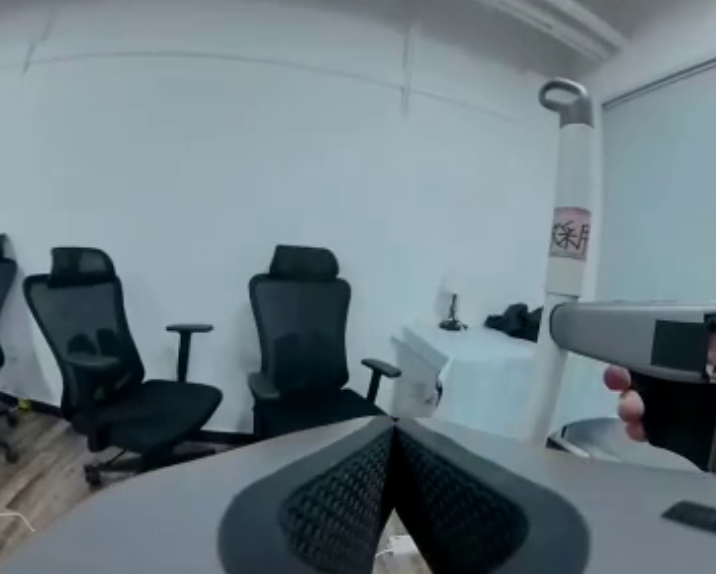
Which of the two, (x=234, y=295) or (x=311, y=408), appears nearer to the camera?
(x=311, y=408)

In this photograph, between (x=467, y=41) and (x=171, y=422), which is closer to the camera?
(x=171, y=422)

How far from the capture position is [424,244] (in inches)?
67.58

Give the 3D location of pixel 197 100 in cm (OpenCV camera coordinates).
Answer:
(-88.8, -99.2, 141.6)

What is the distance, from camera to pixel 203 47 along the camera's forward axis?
1380mm

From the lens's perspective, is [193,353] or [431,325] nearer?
[193,353]

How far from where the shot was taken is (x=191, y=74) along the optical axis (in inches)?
54.73

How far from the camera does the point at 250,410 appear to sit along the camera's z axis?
1.64 meters

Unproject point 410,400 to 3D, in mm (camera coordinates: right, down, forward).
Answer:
(313, 697, 1802)

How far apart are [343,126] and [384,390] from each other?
152.8 centimetres

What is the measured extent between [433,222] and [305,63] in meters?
1.18

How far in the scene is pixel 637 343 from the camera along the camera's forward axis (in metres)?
0.10

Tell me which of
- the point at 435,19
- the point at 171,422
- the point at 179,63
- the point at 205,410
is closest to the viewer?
the point at 171,422

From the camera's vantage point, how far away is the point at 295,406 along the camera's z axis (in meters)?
1.31

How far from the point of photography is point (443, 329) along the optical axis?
1.68 meters

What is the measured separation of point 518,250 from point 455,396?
3.810 feet

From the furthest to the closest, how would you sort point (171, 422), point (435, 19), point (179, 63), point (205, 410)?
1. point (435, 19)
2. point (179, 63)
3. point (205, 410)
4. point (171, 422)

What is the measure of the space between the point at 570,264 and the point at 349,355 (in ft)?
5.31

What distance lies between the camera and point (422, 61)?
5.280 feet

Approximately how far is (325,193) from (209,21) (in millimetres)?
1288

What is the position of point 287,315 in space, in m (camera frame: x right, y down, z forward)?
(-0.337, 0.136, 1.450)

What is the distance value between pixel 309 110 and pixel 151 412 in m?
1.62

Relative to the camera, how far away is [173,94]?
1385mm
